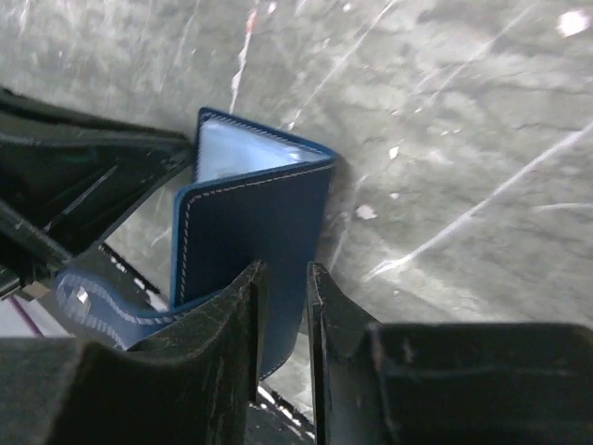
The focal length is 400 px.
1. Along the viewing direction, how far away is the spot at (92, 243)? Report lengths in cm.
19.4 cm.
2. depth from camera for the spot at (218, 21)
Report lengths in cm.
18.9 cm.
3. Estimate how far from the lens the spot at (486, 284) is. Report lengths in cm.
15.4 cm.
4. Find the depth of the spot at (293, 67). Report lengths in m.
0.173 m.
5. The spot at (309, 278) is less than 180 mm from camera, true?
Yes.
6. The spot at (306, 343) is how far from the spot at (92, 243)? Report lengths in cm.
12.0 cm.
